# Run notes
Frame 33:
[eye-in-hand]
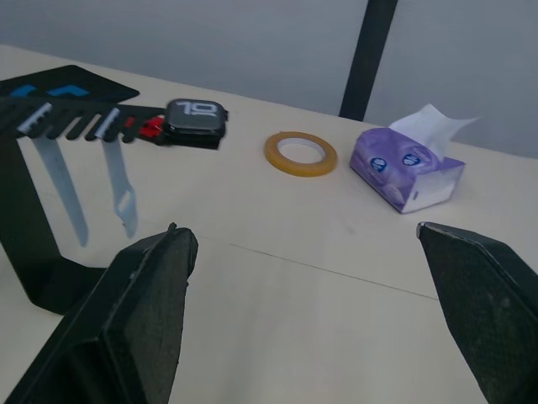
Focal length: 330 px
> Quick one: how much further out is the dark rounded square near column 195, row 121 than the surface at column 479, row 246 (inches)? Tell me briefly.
The dark rounded square near column 195, row 121 is 4.2 in farther back.
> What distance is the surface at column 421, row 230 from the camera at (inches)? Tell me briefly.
4.0 in, roughly.
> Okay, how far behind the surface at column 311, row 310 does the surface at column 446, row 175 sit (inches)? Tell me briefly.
Close to 5.0 in.
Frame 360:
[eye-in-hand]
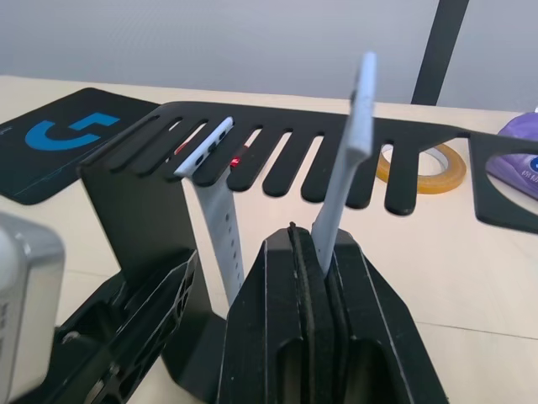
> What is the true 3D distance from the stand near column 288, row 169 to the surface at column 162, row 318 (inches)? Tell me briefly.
Looks like 2.9 in.
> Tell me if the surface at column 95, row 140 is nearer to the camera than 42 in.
Yes.
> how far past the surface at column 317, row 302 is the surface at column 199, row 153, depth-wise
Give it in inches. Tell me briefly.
Something like 1.2 in.
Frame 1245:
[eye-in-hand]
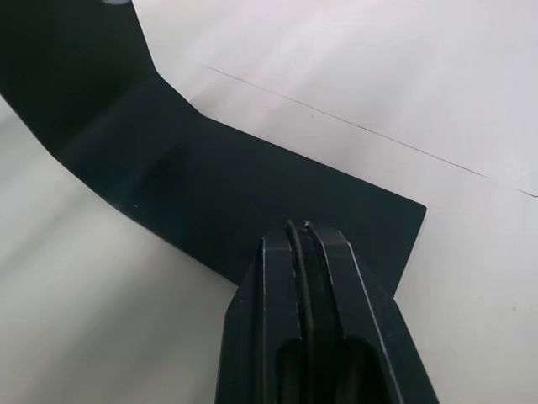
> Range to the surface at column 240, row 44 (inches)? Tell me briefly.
Close to 6.8 in.
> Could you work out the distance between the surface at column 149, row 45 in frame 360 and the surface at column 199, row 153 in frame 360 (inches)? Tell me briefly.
Straight line: 28.3 in.
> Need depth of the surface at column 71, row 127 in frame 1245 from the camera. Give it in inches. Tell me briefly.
That's 4.2 in.
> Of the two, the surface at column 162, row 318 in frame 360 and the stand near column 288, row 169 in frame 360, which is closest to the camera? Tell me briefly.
The stand near column 288, row 169 in frame 360, by the look of it.
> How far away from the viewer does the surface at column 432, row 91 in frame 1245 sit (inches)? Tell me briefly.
Roughly 5.8 in from the viewpoint.
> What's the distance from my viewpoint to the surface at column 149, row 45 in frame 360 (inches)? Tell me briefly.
27.3 in, roughly.
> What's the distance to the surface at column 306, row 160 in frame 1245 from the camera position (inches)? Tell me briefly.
I'd estimate 5.0 in.
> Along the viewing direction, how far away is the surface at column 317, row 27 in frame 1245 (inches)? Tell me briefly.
It's about 7.0 in away.
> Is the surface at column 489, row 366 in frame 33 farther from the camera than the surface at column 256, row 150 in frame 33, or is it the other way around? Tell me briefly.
Probably the surface at column 256, row 150 in frame 33.
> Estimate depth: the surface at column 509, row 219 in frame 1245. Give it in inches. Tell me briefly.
The surface at column 509, row 219 in frame 1245 sits about 4.4 in away.
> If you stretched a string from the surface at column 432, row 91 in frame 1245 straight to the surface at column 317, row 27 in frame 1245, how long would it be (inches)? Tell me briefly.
About 2.8 in apart.
